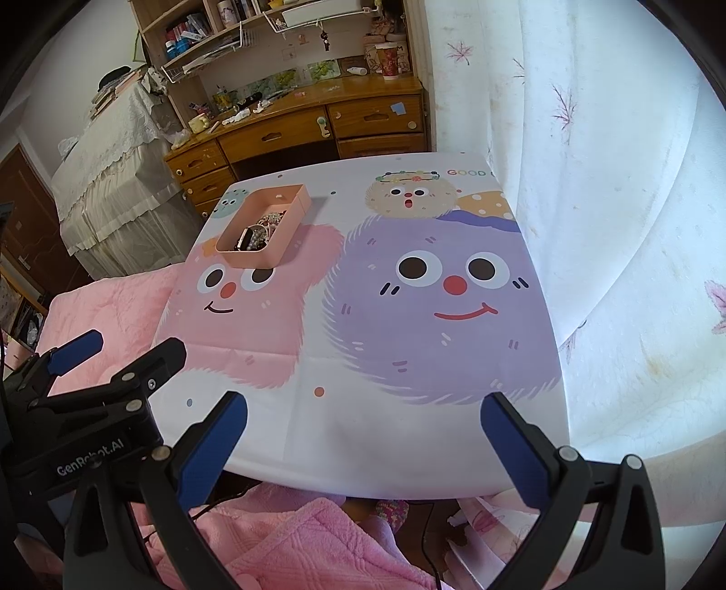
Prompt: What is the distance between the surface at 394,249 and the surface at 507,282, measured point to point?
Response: Somewhere around 17.7 cm.

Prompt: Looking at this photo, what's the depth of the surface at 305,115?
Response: The depth is 81.3 cm.

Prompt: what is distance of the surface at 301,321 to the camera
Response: 37.7 cm.

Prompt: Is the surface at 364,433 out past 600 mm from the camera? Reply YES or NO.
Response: NO.

